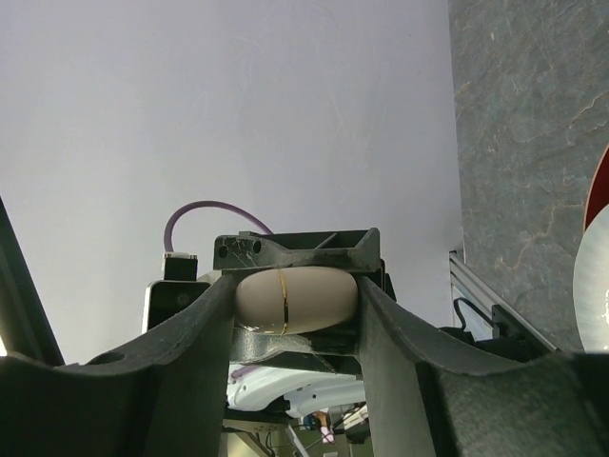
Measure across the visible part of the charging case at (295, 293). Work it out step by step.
Physical span ≈ 2.5 cm
Endpoints: (294, 268), (298, 333)
Span in pixels = √((298 − 294)² + (333 − 268)²) = 65 px
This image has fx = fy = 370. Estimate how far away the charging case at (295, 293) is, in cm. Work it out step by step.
Distance from the camera = focal length × physical span ÷ span in pixels = 370 × 2.5 ÷ 65 = 14.2 cm
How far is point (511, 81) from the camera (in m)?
0.449
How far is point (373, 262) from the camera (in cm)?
17.1
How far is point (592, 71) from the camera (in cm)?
32.1
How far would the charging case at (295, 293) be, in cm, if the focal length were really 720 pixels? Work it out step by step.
Distance from the camera = focal length × physical span ÷ span in pixels = 720 × 2.5 ÷ 65 = 27.7 cm
